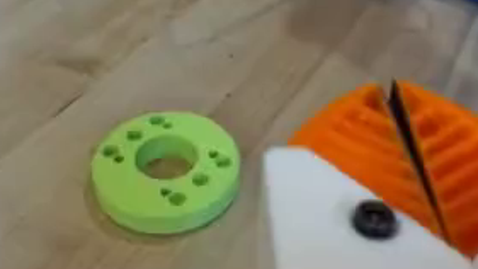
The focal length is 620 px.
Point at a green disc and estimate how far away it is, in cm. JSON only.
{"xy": [165, 160], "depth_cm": 39.2}
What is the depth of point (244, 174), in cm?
38.9
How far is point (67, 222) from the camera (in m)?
0.358
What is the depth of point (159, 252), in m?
0.341
